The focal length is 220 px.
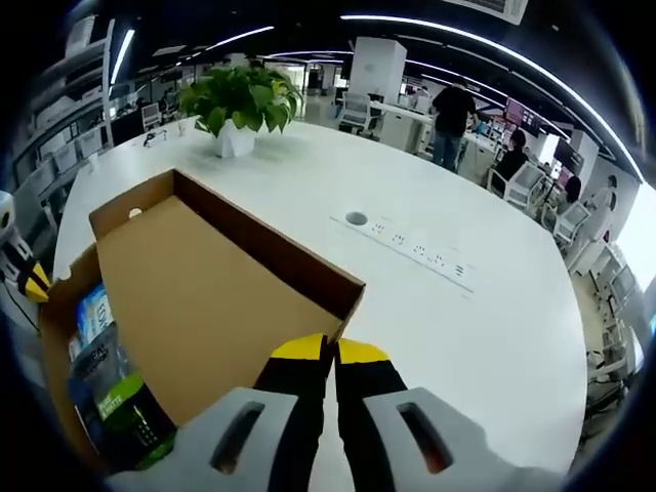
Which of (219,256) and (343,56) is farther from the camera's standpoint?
(343,56)

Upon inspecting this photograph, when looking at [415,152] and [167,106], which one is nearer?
[415,152]

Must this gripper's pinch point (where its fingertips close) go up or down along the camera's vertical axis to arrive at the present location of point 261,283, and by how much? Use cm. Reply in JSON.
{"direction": "up", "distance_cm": 2.0}

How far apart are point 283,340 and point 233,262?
0.291 ft

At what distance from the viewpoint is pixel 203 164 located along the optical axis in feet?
1.757

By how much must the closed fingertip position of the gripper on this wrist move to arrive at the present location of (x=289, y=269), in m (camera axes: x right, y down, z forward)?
(-0.043, -0.034, 0.047)

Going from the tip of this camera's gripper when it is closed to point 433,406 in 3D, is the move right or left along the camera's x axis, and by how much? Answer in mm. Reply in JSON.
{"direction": "right", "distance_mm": 19}

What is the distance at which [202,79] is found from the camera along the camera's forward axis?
0.359 metres

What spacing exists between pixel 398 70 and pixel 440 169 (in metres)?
5.186

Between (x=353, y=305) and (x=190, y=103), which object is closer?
(x=353, y=305)

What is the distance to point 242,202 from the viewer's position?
40.5cm

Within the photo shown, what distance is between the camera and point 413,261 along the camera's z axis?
13.11 inches

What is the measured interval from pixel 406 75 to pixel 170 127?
600.1 centimetres

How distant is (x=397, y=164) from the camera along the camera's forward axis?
67.0 centimetres

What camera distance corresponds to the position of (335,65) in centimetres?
428.4

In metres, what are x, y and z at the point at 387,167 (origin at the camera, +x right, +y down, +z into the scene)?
(0.185, -0.235, 0.631)

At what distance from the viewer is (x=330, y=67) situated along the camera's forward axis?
14.275 ft

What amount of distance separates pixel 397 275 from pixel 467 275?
144mm

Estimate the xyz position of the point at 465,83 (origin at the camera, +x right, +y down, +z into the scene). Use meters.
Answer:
(1.640, -1.905, 1.656)

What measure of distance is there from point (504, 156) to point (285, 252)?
104.85 inches

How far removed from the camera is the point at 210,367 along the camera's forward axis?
4.52 inches

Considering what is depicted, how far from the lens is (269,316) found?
15.5 cm

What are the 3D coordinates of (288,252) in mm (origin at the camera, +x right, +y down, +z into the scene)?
(-32, 8, 170)

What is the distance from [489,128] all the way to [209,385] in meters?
6.063

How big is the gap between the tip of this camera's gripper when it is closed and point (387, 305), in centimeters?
15.7

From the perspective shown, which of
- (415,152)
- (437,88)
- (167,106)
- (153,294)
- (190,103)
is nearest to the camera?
(153,294)

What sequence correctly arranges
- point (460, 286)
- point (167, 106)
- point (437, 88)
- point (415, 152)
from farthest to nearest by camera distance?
point (437, 88) > point (167, 106) > point (415, 152) > point (460, 286)
